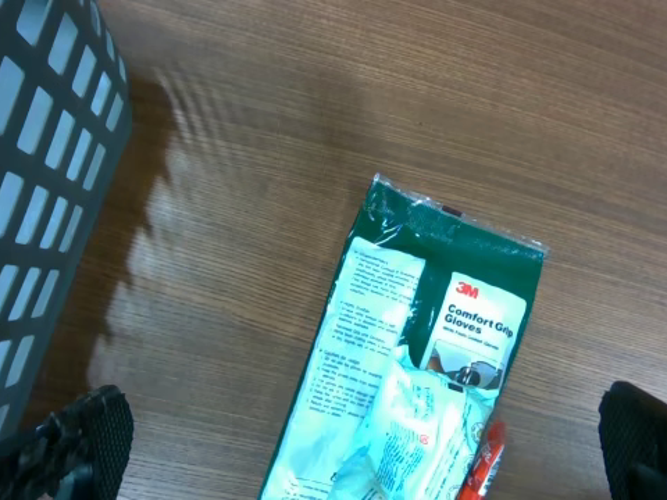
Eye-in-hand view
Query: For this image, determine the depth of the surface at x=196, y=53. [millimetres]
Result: 324
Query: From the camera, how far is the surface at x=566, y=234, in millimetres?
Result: 324
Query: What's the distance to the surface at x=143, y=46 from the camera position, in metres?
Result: 0.322
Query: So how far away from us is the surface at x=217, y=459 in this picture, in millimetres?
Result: 291
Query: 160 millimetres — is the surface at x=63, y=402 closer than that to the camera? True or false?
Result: False
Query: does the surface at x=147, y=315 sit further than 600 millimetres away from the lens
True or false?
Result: False
